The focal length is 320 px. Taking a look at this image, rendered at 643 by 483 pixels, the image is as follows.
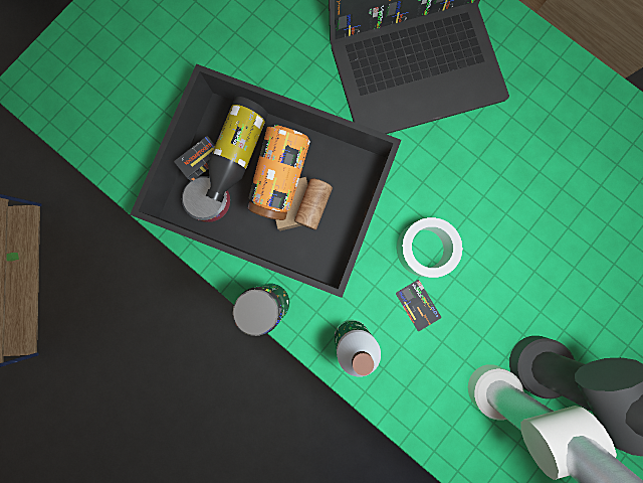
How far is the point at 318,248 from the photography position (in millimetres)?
627

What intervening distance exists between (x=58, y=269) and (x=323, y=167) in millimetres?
1477

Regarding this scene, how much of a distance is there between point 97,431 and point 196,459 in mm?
450

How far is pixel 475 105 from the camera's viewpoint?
64.1cm

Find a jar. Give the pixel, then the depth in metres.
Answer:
(260,309), 0.479 metres

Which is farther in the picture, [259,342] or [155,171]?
[259,342]

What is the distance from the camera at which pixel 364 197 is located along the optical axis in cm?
63.6

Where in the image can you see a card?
[418,305]

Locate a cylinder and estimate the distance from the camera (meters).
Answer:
[313, 203], 0.559 meters

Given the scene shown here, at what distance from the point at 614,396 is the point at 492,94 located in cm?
54.9

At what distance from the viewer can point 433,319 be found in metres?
0.617

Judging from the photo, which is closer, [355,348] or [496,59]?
[355,348]

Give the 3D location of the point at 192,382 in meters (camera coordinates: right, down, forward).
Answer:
(-0.571, 0.624, 1.410)

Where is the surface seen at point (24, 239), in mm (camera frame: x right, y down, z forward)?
(-1358, -7, 1460)

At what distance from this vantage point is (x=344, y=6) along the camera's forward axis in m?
0.584

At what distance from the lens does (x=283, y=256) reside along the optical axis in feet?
2.055

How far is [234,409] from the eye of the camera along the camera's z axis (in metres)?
1.400

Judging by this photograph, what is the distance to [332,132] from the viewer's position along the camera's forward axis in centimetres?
62.3

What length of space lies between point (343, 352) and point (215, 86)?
0.543 m
